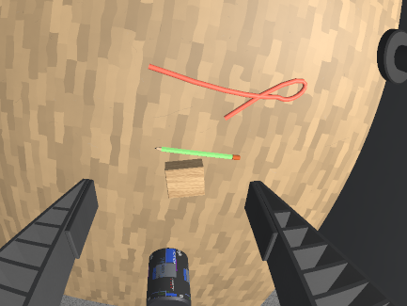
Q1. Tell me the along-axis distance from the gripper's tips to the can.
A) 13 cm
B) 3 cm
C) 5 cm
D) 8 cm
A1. A)

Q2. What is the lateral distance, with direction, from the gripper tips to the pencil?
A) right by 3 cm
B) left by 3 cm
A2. A)

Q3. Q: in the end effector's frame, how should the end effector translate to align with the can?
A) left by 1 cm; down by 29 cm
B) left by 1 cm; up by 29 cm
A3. A)

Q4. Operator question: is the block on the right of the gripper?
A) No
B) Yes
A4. B)

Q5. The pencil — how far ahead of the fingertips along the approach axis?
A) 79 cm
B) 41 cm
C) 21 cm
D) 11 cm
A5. C)

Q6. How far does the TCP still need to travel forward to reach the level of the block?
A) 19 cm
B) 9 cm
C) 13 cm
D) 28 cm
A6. A)

